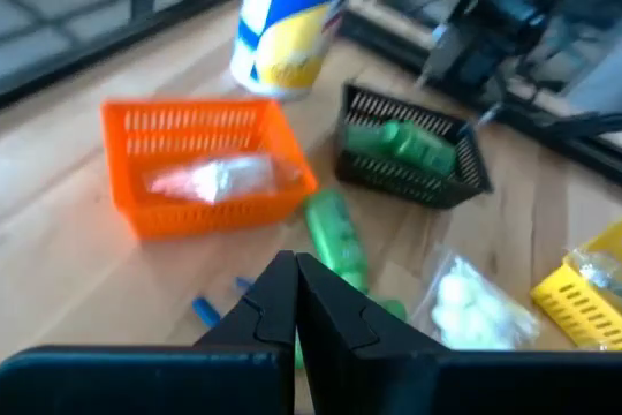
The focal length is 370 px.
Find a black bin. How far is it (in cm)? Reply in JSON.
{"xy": [370, 108], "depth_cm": 41.5}
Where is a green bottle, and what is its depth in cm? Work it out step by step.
Position in the image: (327, 214)
Edges: (318, 251), (356, 237)
Size in pixels = sqrt((356 - 318)^2 + (251 - 237)^2) = 40 px
True size: about 3.4 cm
Depth = focal length * true size / size in pixels = 370 * 3.4 / 40 = 31.4 cm
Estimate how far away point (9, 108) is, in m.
0.34
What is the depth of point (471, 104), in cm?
53.8
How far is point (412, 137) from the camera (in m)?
0.37
